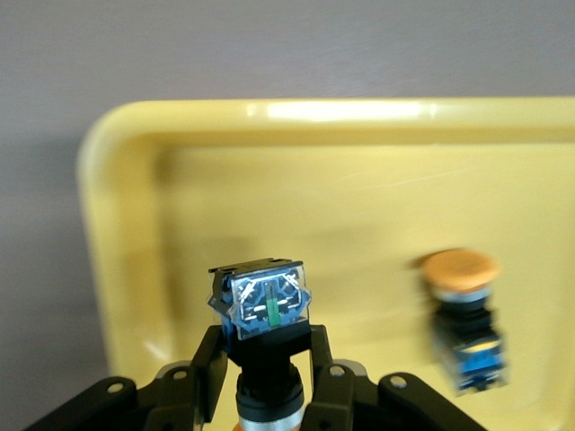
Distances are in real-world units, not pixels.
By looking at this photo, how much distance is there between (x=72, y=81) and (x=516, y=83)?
0.785 ft

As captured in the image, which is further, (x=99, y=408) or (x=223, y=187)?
(x=223, y=187)

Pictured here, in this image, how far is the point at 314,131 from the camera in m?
0.176

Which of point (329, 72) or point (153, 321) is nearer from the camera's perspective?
point (329, 72)

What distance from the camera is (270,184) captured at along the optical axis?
0.657 feet

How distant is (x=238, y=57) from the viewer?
0.591 feet

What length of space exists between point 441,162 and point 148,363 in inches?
8.27

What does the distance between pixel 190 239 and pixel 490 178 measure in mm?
182

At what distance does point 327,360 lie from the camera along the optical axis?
125mm

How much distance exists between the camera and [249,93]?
0.608 feet

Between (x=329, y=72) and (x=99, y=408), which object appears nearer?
(x=99, y=408)

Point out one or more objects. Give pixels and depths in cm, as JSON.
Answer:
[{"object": "black-and-blue switch", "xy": [261, 301], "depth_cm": 13.8}]

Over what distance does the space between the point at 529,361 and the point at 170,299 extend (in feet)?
0.819

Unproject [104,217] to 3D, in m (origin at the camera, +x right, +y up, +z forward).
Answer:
(-0.093, 0.000, 0.174)

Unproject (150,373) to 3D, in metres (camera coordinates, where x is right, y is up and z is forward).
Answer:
(-0.084, -0.094, 0.207)

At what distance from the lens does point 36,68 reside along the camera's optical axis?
0.176 meters

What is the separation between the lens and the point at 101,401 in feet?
0.330

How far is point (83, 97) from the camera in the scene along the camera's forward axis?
0.181 m
